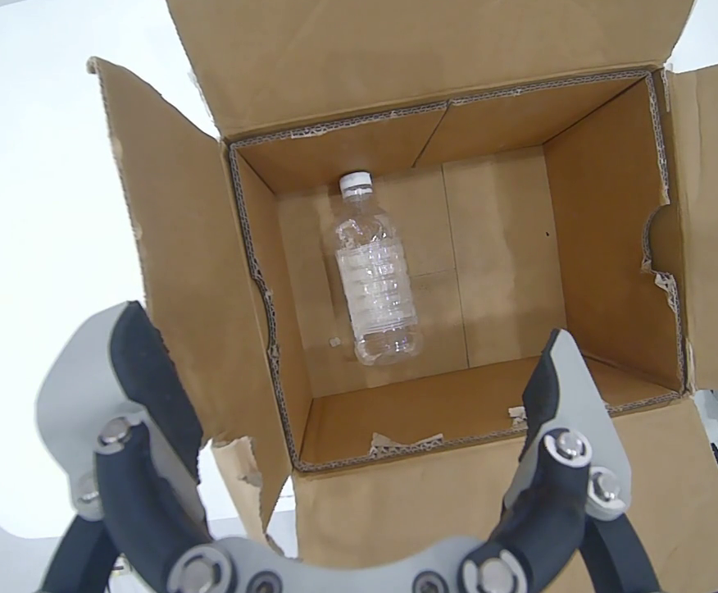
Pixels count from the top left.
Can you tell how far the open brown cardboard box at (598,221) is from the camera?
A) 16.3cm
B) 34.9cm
B) 34.9cm
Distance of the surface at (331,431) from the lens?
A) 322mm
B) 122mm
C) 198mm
A) 322mm
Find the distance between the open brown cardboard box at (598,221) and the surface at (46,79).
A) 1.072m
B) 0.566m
B) 0.566m
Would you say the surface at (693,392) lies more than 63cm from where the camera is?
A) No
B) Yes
A) No
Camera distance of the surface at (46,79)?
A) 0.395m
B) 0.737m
A) 0.395m
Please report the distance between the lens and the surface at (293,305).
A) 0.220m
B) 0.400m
B) 0.400m
